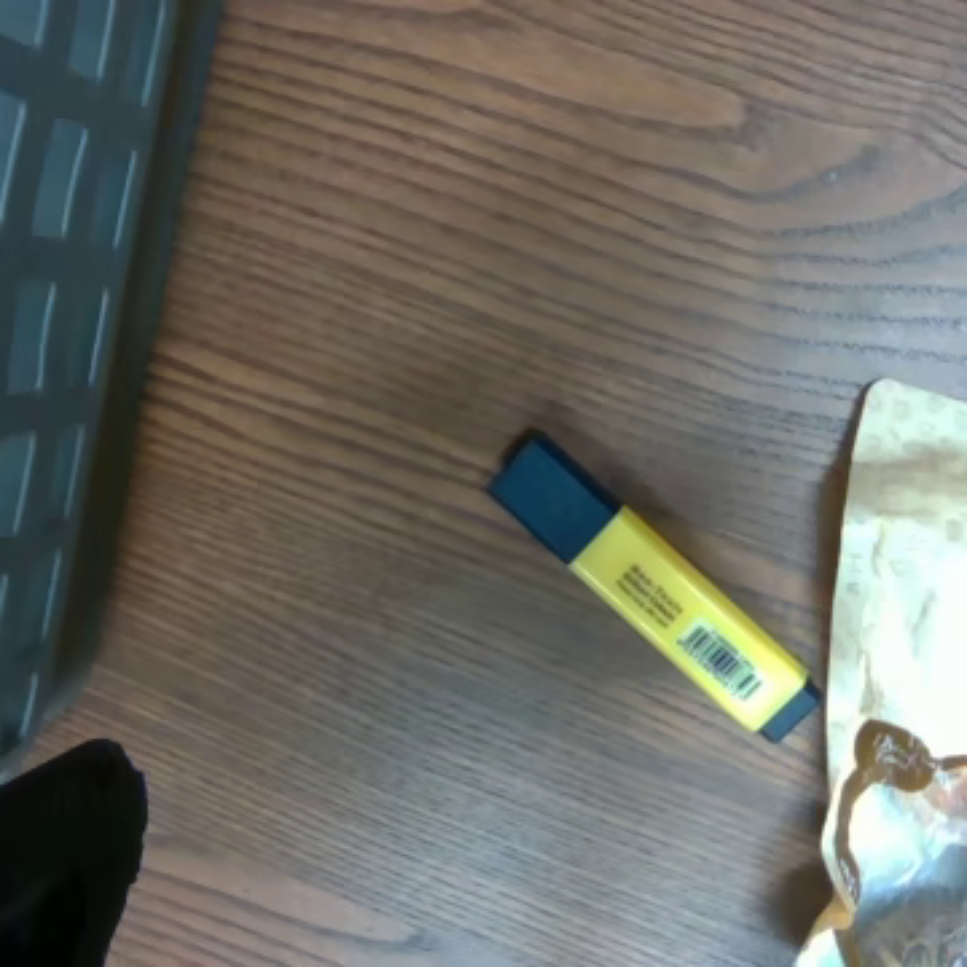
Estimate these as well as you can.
Prompt: Whats the length of the blocky yellow highlighter seen at (x=562, y=506)
In inches, please. No need to be exact.
Response: 5 inches.

Prompt: Let's figure out how wide the blocky yellow highlighter seen at (x=562, y=506) is. In inches, please. No need to be exact.
Response: 1 inch.

Prompt: How far does the camera sit from the blocky yellow highlighter seen at (x=562, y=506)? In inches, please. No need to be exact.
Response: 10 inches.

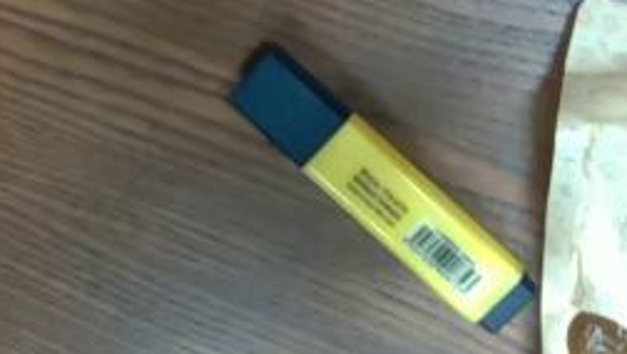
Prompt: Whats the length of the yellow highlighter seen at (x=302, y=118)
In inches, please. No need to be exact.
Response: 4 inches.

Prompt: Let's figure out how wide the yellow highlighter seen at (x=302, y=118) is. In inches, please. No need to be exact.
Response: 1 inch.

Prompt: How far does the camera sit from the yellow highlighter seen at (x=302, y=118)? In inches, please. No need to be exact.
Response: 10 inches.

